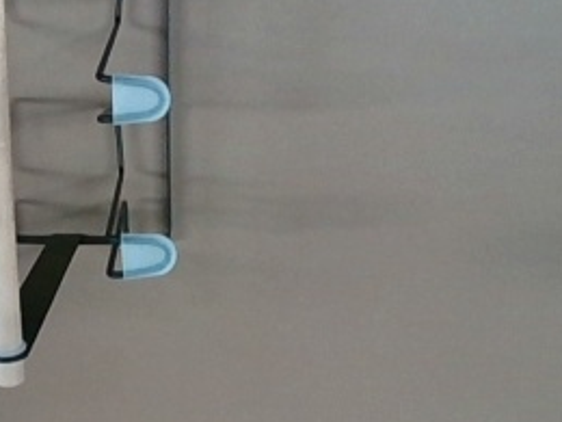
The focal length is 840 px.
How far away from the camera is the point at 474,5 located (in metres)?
0.50

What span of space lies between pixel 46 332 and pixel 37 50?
183 mm

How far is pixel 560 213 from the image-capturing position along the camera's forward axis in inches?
21.49

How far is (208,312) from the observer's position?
0.54 metres

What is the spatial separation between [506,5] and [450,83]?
0.05 metres

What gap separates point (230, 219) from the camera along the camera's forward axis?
52.6 centimetres

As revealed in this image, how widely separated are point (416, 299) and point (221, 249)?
13.0 cm

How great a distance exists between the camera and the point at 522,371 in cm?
57.6

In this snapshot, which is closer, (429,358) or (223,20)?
(223,20)

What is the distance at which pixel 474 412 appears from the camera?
1.908 ft

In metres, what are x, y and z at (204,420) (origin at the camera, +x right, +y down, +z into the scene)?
(-0.053, 0.143, 0.565)

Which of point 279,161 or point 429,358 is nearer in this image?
point 279,161

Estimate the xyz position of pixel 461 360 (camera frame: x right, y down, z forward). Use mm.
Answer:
(117, 98, 569)

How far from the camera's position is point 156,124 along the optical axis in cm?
50.5

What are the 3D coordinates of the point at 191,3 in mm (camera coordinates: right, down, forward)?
(-53, -120, 485)

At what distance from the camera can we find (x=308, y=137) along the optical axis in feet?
1.69

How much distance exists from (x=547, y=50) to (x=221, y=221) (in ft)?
0.71

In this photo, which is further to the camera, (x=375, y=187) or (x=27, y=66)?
(x=375, y=187)

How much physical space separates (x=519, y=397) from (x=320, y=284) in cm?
15.8

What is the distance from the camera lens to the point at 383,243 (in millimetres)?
540

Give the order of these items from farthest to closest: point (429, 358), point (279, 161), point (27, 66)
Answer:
point (429, 358) > point (279, 161) > point (27, 66)

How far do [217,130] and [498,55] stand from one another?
0.557 feet

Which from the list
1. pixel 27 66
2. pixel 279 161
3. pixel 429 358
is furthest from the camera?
pixel 429 358
